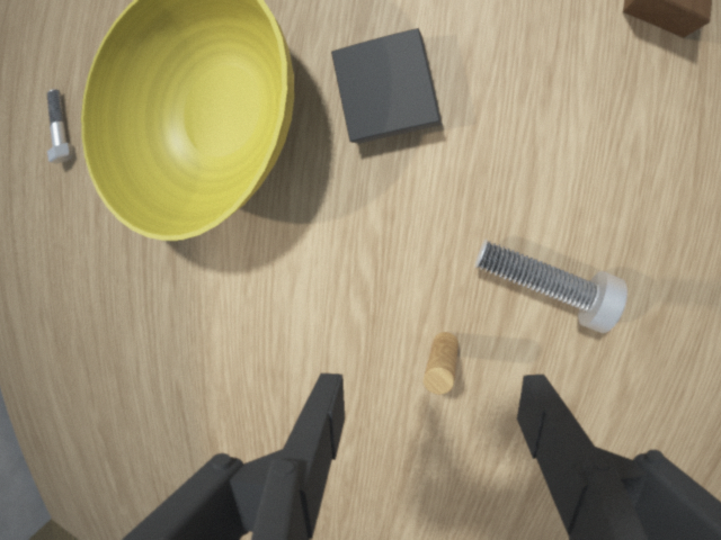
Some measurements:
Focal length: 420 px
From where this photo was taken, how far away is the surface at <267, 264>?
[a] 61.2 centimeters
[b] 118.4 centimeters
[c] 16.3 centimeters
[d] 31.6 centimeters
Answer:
d
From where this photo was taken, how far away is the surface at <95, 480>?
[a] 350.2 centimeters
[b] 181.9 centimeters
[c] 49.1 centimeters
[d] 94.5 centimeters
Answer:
c
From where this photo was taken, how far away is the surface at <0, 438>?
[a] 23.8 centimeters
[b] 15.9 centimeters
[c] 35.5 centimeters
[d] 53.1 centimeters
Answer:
d
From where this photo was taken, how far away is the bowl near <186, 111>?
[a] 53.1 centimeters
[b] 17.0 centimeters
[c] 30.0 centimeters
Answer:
c
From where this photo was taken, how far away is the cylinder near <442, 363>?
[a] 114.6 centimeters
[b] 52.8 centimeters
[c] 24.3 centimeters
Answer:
c
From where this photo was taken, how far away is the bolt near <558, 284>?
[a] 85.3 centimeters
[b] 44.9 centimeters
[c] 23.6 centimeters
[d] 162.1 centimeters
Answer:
c
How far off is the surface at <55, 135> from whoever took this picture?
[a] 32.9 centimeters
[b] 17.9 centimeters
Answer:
a
